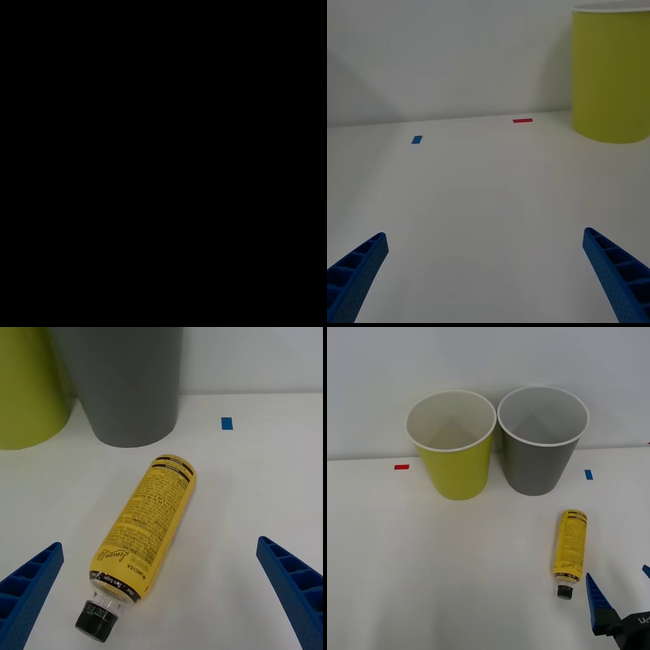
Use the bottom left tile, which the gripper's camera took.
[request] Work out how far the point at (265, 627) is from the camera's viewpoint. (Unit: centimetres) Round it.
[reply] It's 25 centimetres away.
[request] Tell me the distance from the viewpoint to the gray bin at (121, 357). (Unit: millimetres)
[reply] Its depth is about 312 millimetres.
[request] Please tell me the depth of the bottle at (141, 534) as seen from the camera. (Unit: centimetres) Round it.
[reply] 26 centimetres, roughly.
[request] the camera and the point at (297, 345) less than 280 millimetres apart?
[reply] No.
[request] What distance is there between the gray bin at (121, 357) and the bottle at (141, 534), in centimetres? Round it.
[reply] It comes to 21 centimetres.
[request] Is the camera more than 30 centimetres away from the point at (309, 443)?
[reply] Yes.
